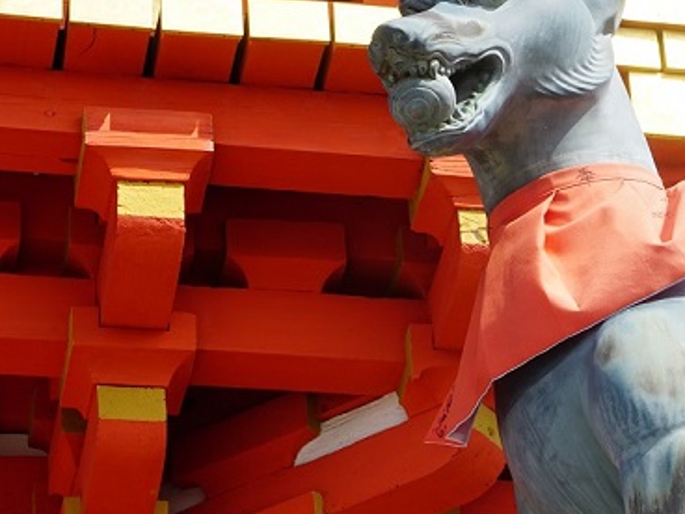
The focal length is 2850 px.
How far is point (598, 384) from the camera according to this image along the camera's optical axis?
402cm

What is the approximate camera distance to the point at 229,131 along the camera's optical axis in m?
6.28

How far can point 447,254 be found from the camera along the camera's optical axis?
651cm

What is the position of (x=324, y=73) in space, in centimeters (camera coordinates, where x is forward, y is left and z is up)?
(636, 4, 41)

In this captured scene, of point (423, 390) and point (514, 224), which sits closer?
point (514, 224)

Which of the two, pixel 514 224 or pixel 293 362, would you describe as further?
pixel 293 362

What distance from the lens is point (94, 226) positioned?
263 inches

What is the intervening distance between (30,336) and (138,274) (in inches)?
14.5

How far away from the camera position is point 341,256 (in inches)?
266

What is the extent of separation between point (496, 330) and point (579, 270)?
0.50ft

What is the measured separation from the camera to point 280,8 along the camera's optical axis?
6274 mm

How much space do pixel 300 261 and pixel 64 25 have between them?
0.89 meters

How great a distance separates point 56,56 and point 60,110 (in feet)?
0.44

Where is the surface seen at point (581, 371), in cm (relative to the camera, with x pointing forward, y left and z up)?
(408, -34, -16)

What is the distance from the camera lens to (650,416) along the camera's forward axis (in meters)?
3.95

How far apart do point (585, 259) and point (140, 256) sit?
7.11 feet

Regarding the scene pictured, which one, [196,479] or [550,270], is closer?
[550,270]

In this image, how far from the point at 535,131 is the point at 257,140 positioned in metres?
2.02

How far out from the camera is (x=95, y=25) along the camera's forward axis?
6.18 m

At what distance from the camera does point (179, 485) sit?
7127 mm

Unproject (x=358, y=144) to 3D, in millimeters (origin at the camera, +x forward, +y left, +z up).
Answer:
(6332, -35, 250)
